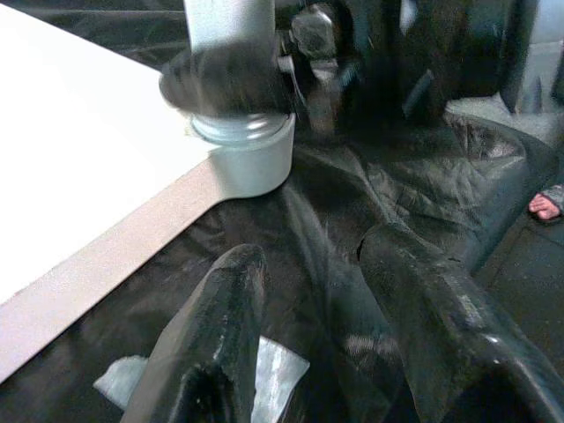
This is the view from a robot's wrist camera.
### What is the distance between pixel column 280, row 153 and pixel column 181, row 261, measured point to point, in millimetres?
61 millimetres

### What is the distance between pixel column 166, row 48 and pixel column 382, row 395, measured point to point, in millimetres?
244 millimetres

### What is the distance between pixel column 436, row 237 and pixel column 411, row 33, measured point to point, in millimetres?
87 millimetres

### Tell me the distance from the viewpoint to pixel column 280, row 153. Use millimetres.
156 millimetres

